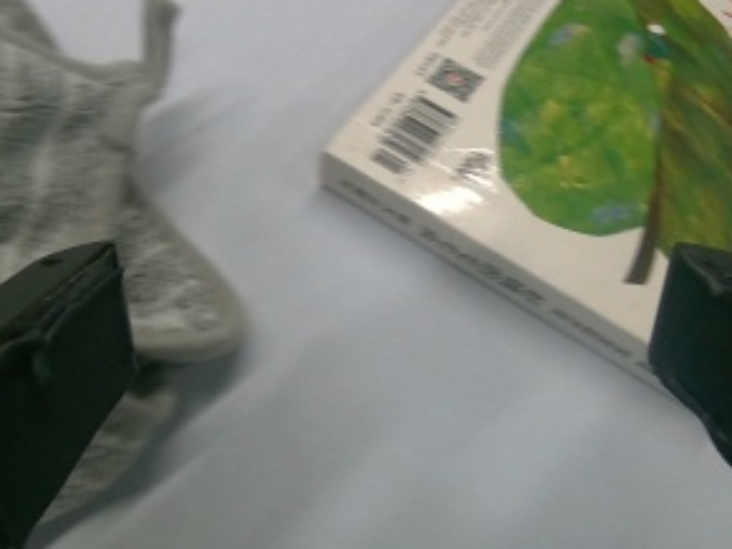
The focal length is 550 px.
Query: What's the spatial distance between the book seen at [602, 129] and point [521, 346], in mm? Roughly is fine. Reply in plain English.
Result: Just about 75 mm.
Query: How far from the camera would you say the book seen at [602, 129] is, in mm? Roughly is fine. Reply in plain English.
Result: The book seen at [602, 129] sits about 172 mm away.
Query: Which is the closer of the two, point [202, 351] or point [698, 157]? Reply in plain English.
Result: Point [202, 351] is closest.
